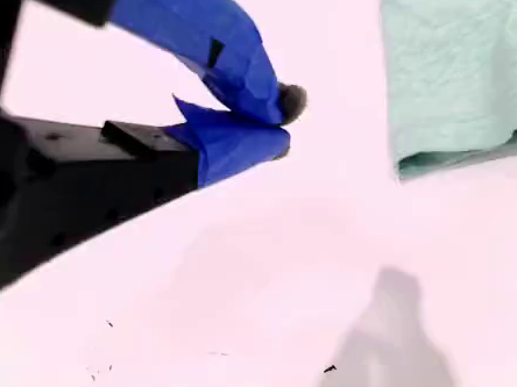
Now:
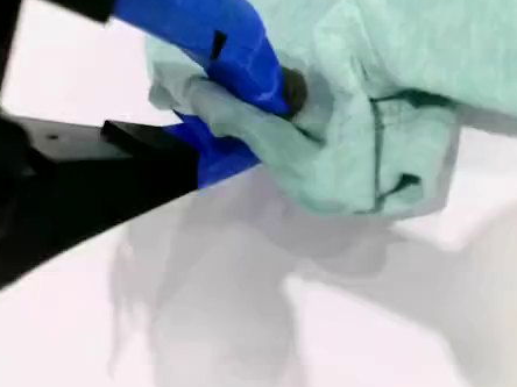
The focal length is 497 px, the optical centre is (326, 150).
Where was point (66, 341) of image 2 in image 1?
[183, 301]
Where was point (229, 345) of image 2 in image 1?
[318, 295]
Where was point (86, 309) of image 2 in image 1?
[207, 276]
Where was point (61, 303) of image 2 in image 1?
[186, 273]
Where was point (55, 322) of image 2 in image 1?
[177, 287]
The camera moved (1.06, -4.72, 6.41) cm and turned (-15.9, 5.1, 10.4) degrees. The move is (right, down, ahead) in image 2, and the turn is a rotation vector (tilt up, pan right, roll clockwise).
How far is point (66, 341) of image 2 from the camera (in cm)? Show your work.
Match in image 1: (183, 301)
Lens distortion: too large to triangulate
Depth ≈ 17.1 cm
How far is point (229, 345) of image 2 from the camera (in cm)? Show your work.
Match in image 1: (318, 295)
Lens distortion: too large to triangulate
Depth ≈ 12.8 cm
